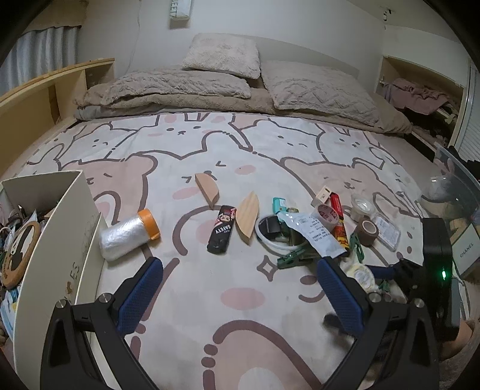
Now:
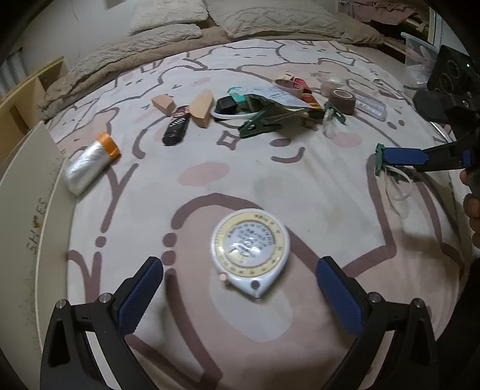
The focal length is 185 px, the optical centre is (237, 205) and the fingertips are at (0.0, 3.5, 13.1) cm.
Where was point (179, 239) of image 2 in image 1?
[218, 352]
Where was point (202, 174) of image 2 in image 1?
[241, 299]
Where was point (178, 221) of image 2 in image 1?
[219, 337]
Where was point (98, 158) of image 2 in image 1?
[138, 237]
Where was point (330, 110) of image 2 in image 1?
[354, 248]
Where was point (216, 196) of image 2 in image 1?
[251, 323]
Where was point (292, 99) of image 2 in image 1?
[330, 245]
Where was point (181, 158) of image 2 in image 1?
[224, 275]
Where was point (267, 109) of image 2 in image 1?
[307, 249]
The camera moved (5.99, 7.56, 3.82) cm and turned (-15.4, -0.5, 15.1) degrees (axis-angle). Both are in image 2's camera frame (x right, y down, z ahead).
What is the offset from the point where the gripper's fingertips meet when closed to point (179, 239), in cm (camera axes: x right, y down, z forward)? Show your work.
Same point in image 1: (218, 352)
Lens distortion: too large to triangulate
Estimated depth ≈ 13.5 cm
Right of the camera ≈ -4.5 cm
Down from the camera ≈ 2.6 cm
Offset = (right, down, depth) - fingertips = (-4.5, 2.6, 13.5) - (0.0, 3.5, 13.1) = (-4.5, -0.9, 0.4) cm
Between the fingers? maybe
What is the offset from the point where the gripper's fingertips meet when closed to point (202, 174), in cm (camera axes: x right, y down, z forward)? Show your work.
Same point in image 1: (241, 299)
Lens distortion: too large to triangulate
Estimated depth ≈ 16.9 cm
Right of the camera ≈ -3.4 cm
Down from the camera ≈ -2.9 cm
Offset = (right, down, depth) - fingertips = (-3.4, -2.9, 16.9) - (0.0, 3.5, 13.1) = (-3.4, -6.4, 3.8) cm
Between the fingers? no
